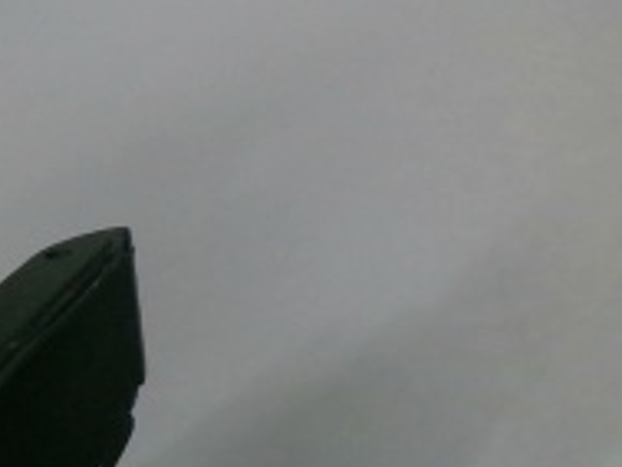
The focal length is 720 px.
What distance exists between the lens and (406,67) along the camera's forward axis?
0.609ft

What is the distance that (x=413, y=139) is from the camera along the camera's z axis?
0.172 metres

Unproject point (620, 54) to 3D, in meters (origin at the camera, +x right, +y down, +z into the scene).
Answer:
(0.084, -0.049, 0.188)

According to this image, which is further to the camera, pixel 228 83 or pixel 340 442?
pixel 228 83

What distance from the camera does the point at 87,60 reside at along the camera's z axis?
18.8 centimetres

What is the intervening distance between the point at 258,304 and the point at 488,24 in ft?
0.342

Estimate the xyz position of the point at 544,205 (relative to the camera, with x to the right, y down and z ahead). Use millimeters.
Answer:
(54, -6, 162)

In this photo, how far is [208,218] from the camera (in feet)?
0.527

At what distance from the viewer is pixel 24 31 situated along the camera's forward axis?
194 mm

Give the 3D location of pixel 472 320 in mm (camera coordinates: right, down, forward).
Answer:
(34, 18, 147)

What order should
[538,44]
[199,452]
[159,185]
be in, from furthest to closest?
[538,44], [159,185], [199,452]

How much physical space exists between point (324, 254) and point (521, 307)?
0.043 metres

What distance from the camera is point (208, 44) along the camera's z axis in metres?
0.190

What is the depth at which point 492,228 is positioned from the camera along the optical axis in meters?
0.159

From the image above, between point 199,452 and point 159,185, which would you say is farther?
point 159,185

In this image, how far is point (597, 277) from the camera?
15.1 centimetres

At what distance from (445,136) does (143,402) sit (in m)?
0.092

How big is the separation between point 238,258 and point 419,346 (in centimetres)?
4.3

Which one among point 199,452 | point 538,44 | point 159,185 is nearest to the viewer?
point 199,452

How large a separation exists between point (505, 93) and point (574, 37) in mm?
31

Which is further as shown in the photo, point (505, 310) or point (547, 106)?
point (547, 106)

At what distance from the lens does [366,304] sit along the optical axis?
14.9cm
